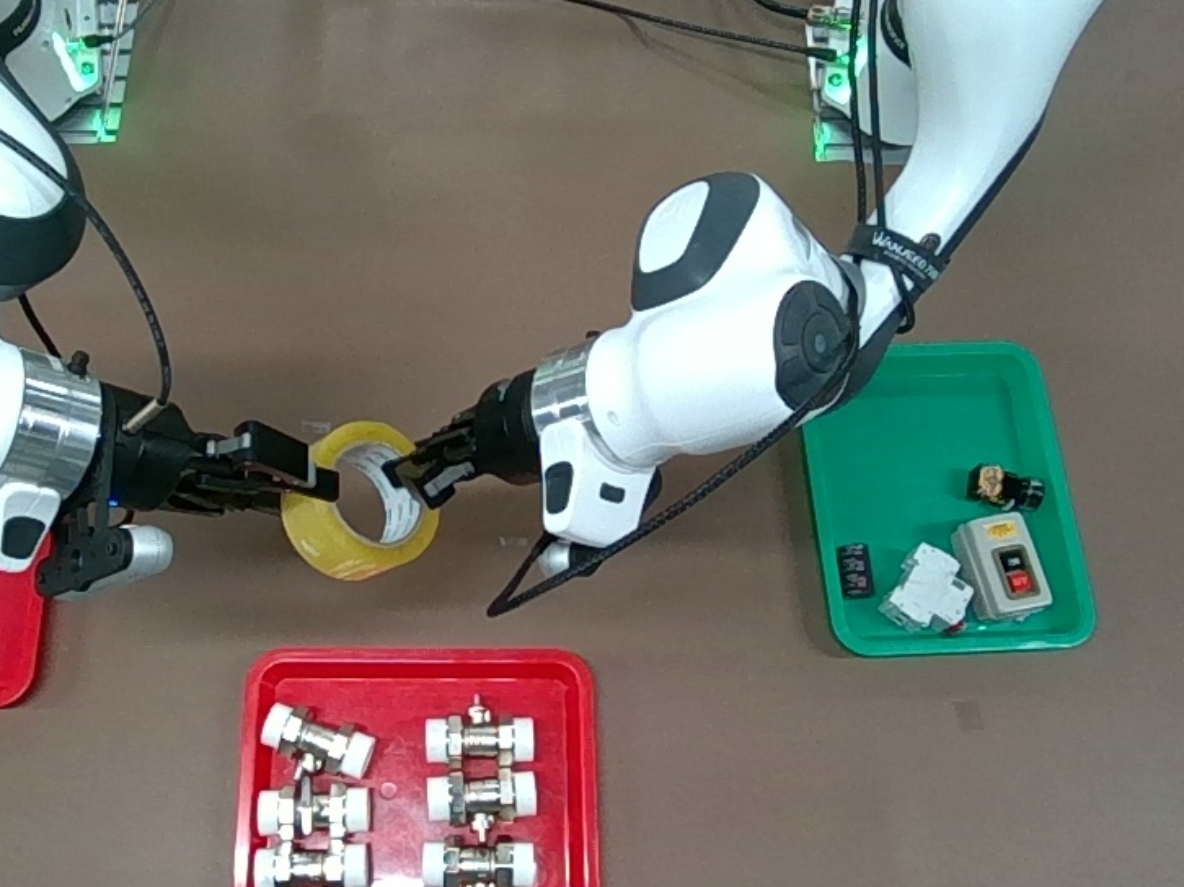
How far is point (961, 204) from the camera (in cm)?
65.0
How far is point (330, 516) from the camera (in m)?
0.765
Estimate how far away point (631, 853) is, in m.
1.005
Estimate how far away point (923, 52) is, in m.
0.637
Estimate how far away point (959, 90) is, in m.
0.626
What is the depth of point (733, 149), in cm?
126.0
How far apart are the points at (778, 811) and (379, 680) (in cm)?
40.5
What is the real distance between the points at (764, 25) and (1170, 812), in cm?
98.5
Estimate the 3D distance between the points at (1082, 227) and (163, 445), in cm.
110.0
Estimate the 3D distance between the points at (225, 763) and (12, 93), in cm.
67.4
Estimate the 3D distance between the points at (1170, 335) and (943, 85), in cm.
75.1
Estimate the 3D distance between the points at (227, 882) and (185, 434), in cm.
49.9
